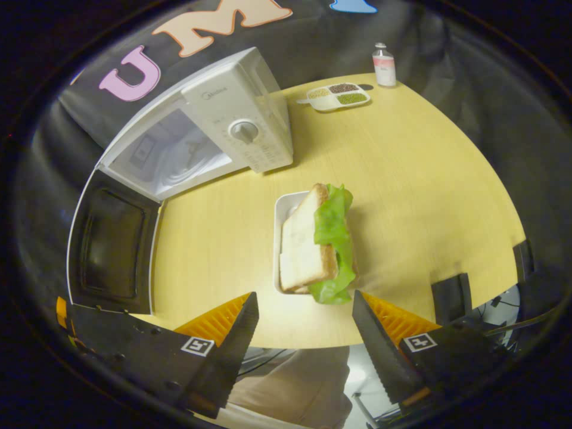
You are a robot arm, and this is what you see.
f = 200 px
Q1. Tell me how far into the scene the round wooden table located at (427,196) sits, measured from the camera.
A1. ~25.1 cm.

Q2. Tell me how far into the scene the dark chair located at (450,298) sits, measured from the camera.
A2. ~16.2 cm.

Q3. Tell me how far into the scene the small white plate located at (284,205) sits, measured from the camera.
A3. ~31.2 cm.

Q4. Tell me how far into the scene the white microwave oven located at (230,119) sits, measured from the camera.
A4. ~24.6 cm.

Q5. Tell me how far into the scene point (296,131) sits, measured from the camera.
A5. ~41.7 cm.

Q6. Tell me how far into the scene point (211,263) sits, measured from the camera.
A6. ~35.4 cm.

